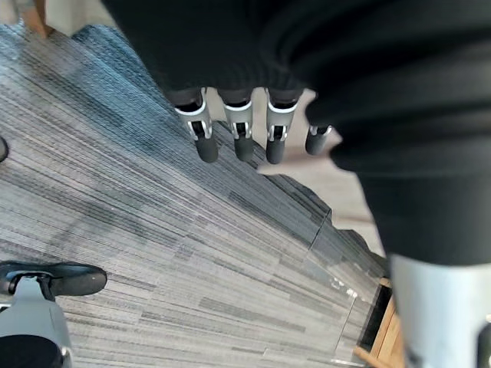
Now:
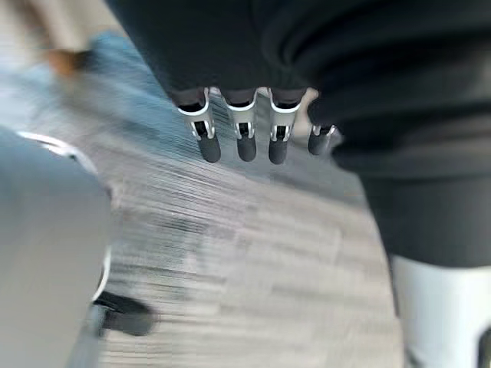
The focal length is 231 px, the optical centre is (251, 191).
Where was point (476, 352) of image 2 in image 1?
on the gripper
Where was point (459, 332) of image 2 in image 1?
on the gripper
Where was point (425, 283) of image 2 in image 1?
on the gripper
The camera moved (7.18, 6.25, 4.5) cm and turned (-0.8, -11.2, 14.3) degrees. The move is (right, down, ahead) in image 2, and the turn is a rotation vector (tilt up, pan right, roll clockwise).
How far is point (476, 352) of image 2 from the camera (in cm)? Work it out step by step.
Same point in image 1: it moves with the camera, so can't triangulate
Depth ≈ 6.2 cm
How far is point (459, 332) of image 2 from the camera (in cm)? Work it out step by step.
Same point in image 1: it moves with the camera, so can't triangulate
Depth ≈ 6.2 cm
